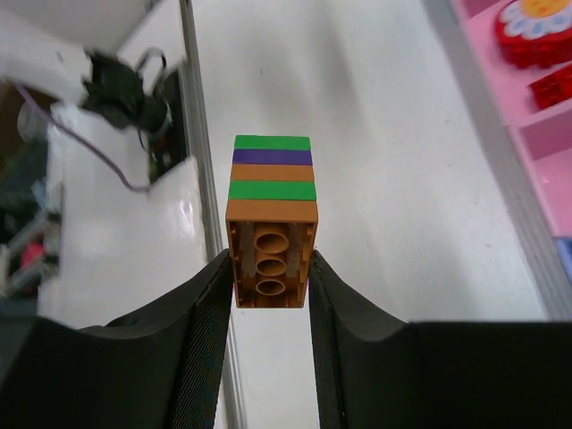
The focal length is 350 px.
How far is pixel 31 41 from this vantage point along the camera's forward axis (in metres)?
0.432

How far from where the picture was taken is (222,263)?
12.6 cm

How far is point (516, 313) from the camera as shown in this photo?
0.261 m

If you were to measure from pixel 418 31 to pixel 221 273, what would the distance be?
349 mm

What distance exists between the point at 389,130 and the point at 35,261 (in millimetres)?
874

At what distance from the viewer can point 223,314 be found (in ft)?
0.398

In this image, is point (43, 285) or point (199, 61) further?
point (43, 285)

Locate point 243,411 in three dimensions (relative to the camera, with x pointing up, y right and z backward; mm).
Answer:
(-222, -49, -402)

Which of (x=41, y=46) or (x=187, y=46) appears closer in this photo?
(x=41, y=46)

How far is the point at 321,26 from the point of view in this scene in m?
0.433

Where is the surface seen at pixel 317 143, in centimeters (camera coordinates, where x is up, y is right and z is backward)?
(8.8, 3.6, -40.4)

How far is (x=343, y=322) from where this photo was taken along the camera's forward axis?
7.5cm

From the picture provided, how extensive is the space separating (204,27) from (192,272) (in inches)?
16.64

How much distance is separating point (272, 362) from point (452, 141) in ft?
0.959

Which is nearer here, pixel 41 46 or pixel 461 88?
pixel 461 88

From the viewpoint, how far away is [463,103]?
31.1cm

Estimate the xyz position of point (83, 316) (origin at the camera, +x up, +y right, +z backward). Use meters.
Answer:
(-0.192, -0.400, -0.685)

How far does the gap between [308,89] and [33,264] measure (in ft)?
2.635

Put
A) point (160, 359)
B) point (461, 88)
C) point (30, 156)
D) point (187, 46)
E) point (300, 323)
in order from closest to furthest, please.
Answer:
point (160, 359)
point (461, 88)
point (300, 323)
point (187, 46)
point (30, 156)

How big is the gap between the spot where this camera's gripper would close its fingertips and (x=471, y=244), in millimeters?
211

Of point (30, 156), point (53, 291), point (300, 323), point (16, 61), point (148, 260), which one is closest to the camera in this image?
point (300, 323)

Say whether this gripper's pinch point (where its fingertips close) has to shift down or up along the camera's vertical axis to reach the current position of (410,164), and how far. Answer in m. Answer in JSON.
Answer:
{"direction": "up", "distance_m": 0.069}

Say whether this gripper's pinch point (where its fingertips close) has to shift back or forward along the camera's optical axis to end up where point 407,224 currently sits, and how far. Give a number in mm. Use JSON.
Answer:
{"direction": "forward", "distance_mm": 174}

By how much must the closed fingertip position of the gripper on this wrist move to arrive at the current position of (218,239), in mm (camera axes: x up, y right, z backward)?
(-11, -87, -334)

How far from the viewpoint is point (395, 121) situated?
13.72 inches

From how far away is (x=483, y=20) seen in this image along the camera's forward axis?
31.1 centimetres

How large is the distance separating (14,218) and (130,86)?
7.357 feet
